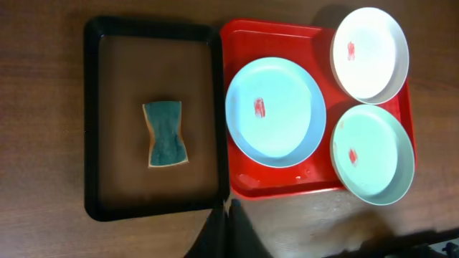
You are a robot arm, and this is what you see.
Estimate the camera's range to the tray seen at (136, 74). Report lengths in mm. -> 350 millimeters.
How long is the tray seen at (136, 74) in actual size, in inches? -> 11.0 inches.
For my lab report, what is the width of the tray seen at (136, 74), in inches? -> 7.5 inches.
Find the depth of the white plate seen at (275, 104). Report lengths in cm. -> 40.8 centimeters.
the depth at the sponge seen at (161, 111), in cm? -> 32.3 centimeters.
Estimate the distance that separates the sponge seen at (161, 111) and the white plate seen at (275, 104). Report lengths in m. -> 0.194 meters.
